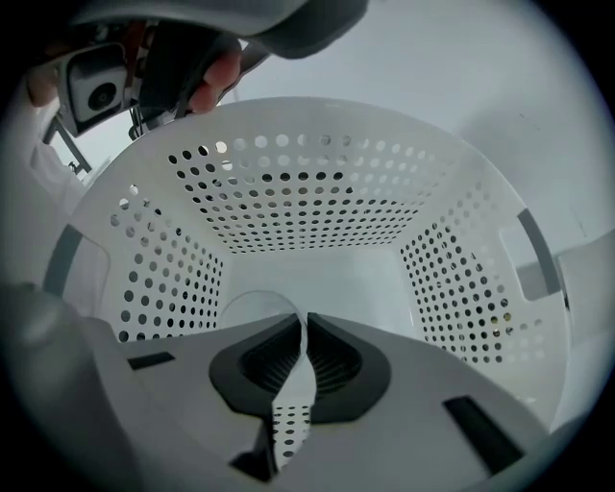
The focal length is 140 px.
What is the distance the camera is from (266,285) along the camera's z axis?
21.5 cm

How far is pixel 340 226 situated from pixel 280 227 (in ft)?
0.26

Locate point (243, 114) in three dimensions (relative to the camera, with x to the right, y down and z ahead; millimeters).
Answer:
(-43, -86, 72)

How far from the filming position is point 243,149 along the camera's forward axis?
9.3cm

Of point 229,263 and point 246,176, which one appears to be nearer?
point 246,176

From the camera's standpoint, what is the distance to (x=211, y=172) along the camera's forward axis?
103 mm

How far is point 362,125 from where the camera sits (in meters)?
0.09

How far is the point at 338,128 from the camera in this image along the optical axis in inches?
3.45

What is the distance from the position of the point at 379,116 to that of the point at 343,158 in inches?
1.67

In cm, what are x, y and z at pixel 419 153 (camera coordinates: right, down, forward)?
(10.3, -8.5, 10.3)

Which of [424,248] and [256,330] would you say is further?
[424,248]

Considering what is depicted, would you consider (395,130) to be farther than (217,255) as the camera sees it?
No

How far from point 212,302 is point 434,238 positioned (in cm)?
32.4

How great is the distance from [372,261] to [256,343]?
225 mm

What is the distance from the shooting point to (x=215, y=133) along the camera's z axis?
3.08 inches

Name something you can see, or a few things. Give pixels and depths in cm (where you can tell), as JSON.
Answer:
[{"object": "cup", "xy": [248, 305]}, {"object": "white basket", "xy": [318, 193], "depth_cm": 13.8}]

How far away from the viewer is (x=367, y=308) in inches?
8.22

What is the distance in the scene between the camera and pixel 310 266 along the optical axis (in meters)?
0.23
